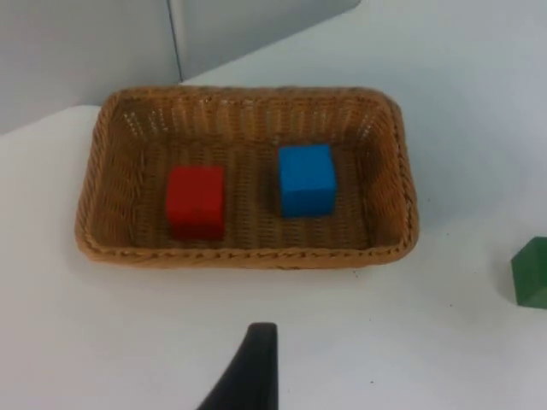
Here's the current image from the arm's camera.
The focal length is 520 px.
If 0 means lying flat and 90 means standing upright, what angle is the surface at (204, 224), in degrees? around 89 deg
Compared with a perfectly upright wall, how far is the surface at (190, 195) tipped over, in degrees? around 89 deg
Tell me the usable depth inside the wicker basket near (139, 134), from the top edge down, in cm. around 6 cm
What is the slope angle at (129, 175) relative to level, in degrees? around 68 deg
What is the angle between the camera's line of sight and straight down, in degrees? around 32 deg
